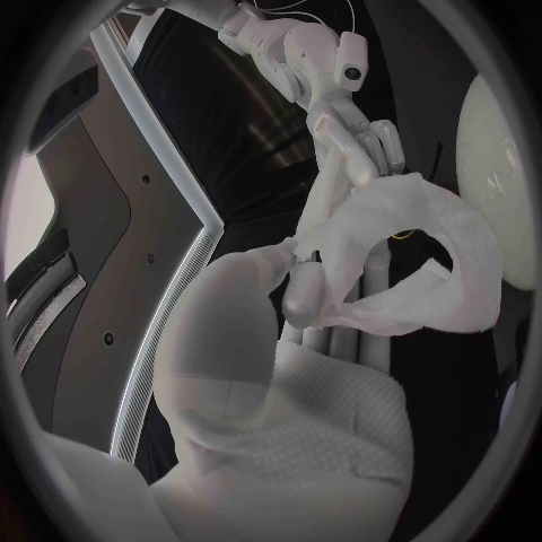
**What's the camera-distance offset of point x=230, y=215 beyond point x=262, y=183? Report lengths in metres. No need to be exact.**
0.3 meters, approximately.

**Say how far point x=282, y=233 is from point x=211, y=211. Report lengths in metres. No need to be exact.**
Straight line: 0.9 meters.

**How far does the camera sit from point x=175, y=213? Report lengths in metres. No need to be exact.**
Approximately 1.1 meters.

**I'd like the distance from the camera to point x=225, y=204. Report lengths in metres. No need to be exact.**
I'd estimate 1.6 meters.

